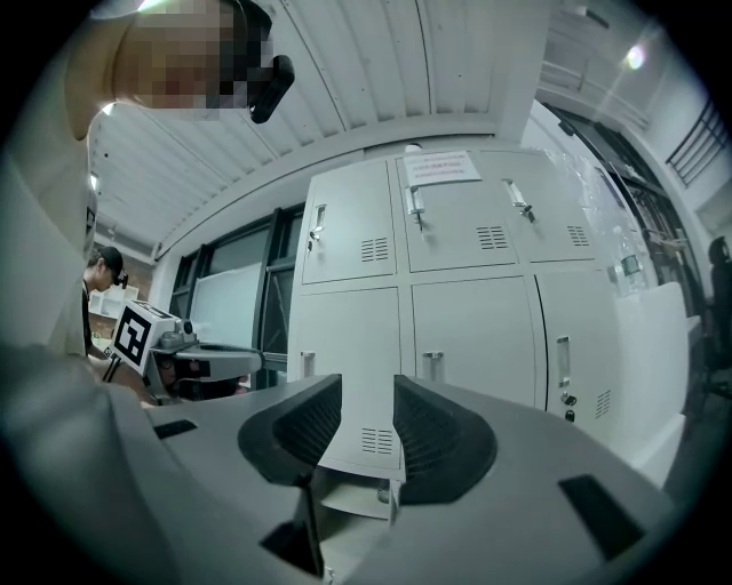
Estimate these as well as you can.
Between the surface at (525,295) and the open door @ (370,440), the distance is 18.4 inches.
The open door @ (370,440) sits 12.4 inches from the camera.
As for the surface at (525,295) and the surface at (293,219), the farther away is the surface at (293,219).
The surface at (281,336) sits 58.5 inches from the camera.
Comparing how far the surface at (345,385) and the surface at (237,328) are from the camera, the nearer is the surface at (345,385).
